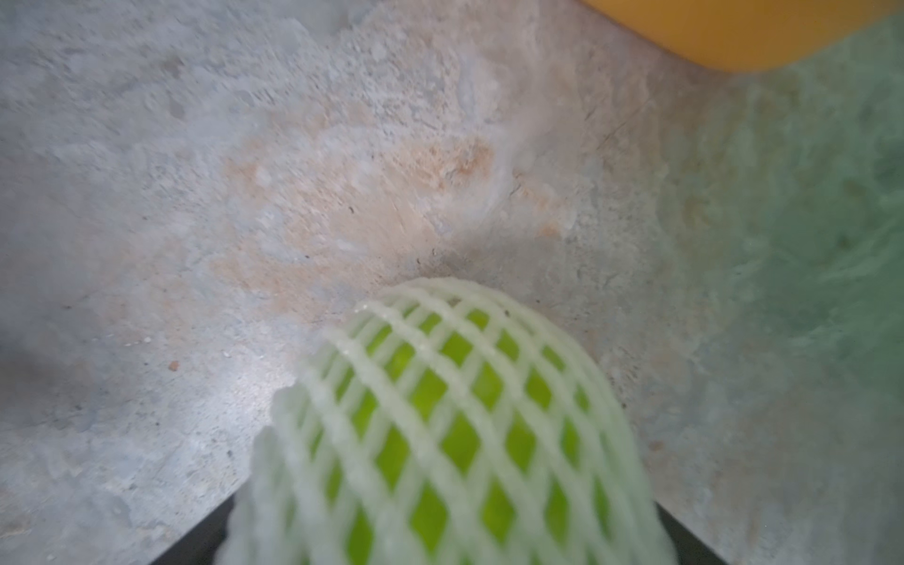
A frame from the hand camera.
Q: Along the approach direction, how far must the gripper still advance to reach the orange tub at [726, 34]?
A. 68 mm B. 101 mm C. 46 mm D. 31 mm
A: C
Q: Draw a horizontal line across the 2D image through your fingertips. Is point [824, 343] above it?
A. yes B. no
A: A
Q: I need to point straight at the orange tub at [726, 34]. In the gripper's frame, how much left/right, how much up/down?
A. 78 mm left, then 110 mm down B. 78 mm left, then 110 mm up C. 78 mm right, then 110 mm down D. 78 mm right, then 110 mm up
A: D
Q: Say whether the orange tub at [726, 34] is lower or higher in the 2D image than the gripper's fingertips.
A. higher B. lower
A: A
